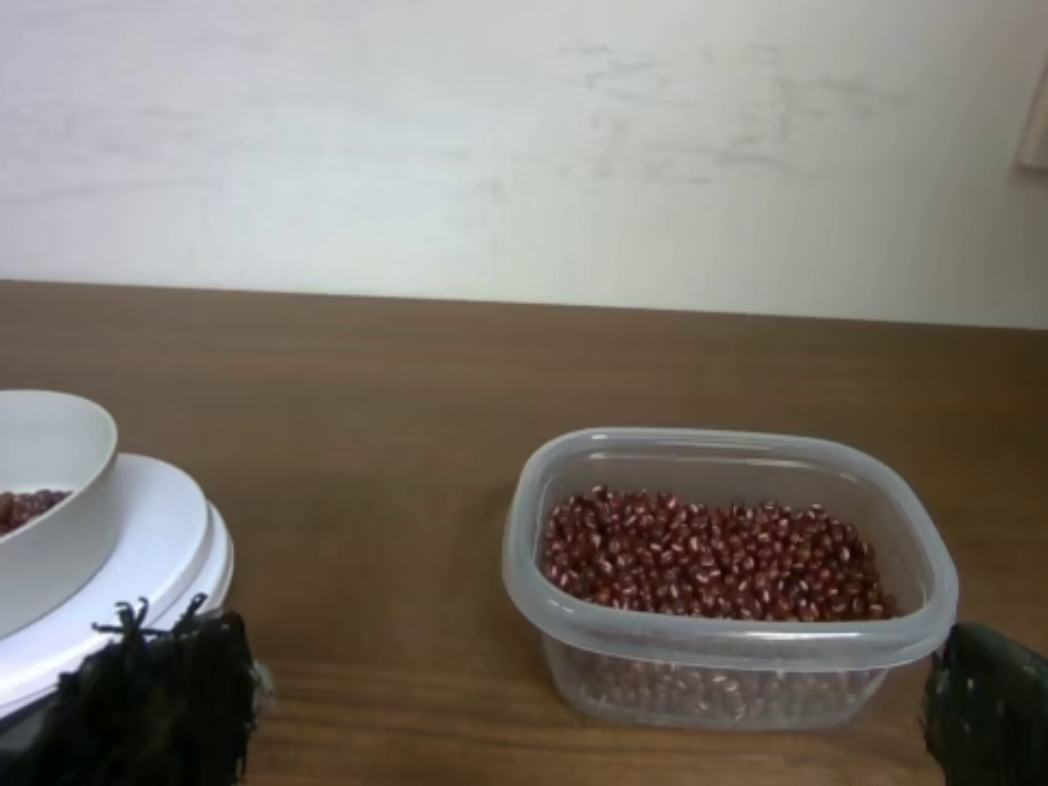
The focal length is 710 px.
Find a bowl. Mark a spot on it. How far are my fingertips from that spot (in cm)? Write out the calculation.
Where the fingertips would meet: pixel (599, 652), depth ≈ 9.5 cm
Bowl: pixel (658, 669), depth ≈ 23.9 cm
Forward = object depth - fingertip depth = 23.9 - 9.5 = 14.4 cm
Right of the fingertips ≈ 2.0 cm
Down from the fingertips ≈ 5.9 cm
Total distance = √(forward² + right² + down²) = √(14.4² + 2.0² + 5.9²) = 15.7 cm
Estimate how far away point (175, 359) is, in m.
0.51
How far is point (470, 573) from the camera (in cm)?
33.9
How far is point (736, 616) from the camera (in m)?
0.27
